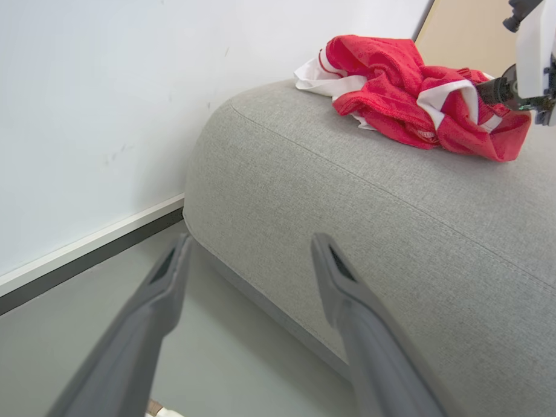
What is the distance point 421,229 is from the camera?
0.304m

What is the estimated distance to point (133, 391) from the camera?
0.057 metres

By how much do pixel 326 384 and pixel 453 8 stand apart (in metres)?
1.490

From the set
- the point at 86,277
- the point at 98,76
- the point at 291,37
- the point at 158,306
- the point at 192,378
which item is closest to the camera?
the point at 158,306

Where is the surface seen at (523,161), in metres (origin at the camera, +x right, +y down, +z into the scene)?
(0.305, -0.058, 0.392)

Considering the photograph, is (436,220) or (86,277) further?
(86,277)

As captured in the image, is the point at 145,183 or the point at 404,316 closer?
the point at 404,316

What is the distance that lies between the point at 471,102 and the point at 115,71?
41.8 centimetres

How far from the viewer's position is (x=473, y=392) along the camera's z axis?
0.298 meters

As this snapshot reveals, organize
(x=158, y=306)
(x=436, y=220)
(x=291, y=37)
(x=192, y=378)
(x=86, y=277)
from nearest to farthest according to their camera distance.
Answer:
(x=158, y=306) < (x=436, y=220) < (x=192, y=378) < (x=86, y=277) < (x=291, y=37)

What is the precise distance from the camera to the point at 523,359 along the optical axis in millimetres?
270

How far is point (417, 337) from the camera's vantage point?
0.312 meters

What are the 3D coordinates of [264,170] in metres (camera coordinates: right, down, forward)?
(-0.017, -0.047, 0.363)

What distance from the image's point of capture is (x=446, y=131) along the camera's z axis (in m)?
0.339

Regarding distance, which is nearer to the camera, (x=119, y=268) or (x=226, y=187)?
(x=226, y=187)

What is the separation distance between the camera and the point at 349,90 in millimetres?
398

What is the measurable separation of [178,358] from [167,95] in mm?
412

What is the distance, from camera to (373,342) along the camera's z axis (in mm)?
67

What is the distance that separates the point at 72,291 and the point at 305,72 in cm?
50.7

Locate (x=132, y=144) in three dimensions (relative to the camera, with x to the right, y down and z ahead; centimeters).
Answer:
(-23.2, -10.3, 44.8)

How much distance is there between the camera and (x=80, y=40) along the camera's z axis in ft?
1.030

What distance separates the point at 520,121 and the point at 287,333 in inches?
16.99

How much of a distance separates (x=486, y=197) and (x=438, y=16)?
4.383 feet
